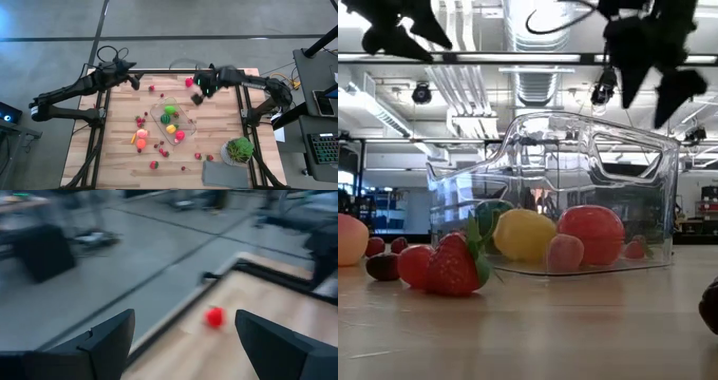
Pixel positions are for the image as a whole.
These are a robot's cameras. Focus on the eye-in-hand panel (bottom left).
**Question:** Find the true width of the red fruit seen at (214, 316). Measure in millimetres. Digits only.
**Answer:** 47

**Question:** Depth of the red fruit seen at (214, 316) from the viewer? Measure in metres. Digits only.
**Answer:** 0.477

